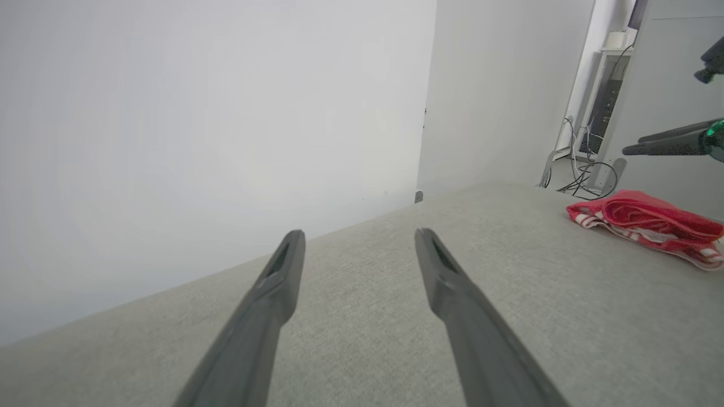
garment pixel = (645, 224)
